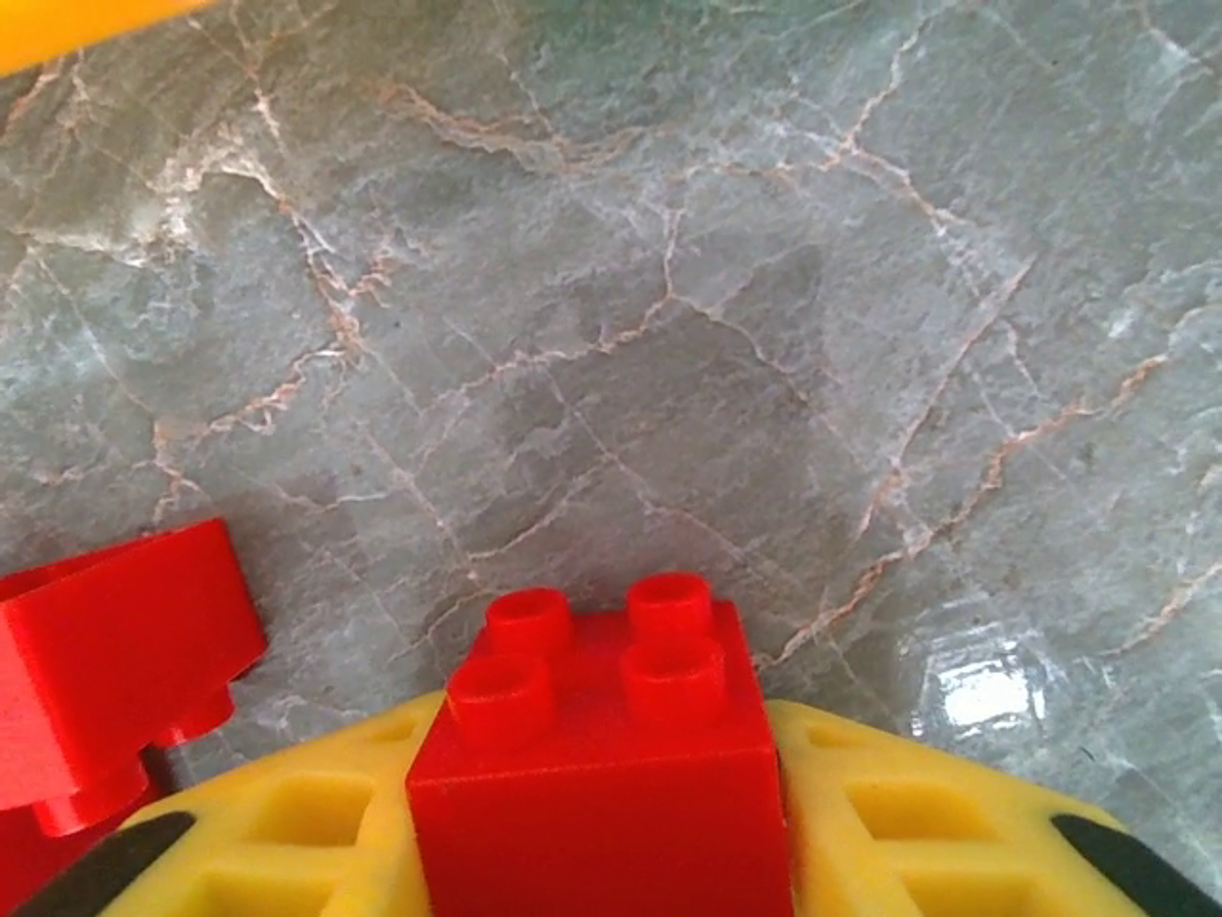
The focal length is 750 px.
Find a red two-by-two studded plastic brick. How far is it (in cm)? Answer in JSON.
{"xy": [596, 774], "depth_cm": 6.5}
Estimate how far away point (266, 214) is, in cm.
9.0
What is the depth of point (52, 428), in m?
0.097
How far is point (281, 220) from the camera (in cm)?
9.0
